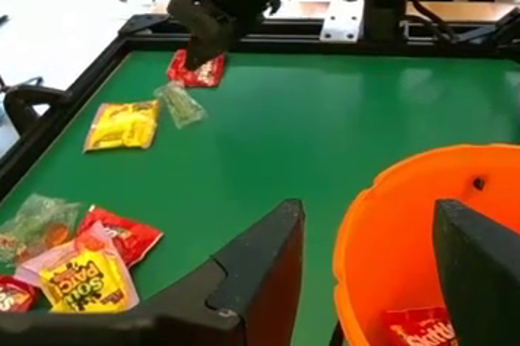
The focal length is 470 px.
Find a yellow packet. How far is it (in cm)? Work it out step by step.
Position in the image: (124, 123)
Endpoints: (91, 127), (157, 123)
Span in pixels = √((157 − 91)² + (127 − 123)²) = 66 px
Actual span ≈ 7.4 cm
Depth = focal length × actual span / span in pixels = 470 × 7.4 / 66 = 52.7 cm
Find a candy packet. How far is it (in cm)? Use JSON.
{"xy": [40, 228], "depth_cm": 40.7}
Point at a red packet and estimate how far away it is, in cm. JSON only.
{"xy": [135, 237], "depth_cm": 39.9}
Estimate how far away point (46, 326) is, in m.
0.036
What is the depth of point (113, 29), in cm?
269.4
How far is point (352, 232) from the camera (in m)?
0.235
